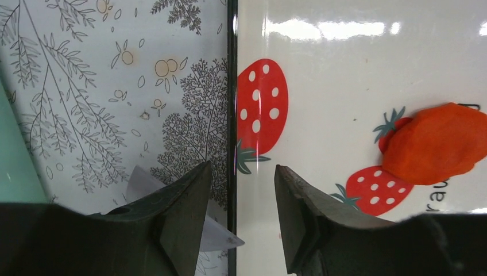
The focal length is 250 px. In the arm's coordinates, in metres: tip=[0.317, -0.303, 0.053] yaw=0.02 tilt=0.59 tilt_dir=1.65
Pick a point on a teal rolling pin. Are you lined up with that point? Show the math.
Teal rolling pin: at (20, 187)
Where the gripper would land: (243, 153)
Offset right in the picture ≈ -0.163 m
Offset up in the picture ≈ -0.024 m
Picture right, in the arm's axes = (cos(yaw), sin(yaw)) = (cos(0.02), sin(0.02)) = (1.000, 0.020)
Picture up, in the arm's axes = (-sin(yaw), cos(yaw)) = (-0.020, 1.000)
Move = offset right * picture right + offset up * picture up = -0.163 * (1.000, 0.020) + (-0.024) * (-0.020, 1.000) = (-0.163, -0.027) m
Target = tip + move = (0.317, -0.303) + (-0.163, -0.027) = (0.154, -0.330) m
Length of the move = sqrt((-0.163)^2 + (-0.027)^2) = 0.165 m
Lined up (within 0.02 m)? 0.165 >= 0.02, so no
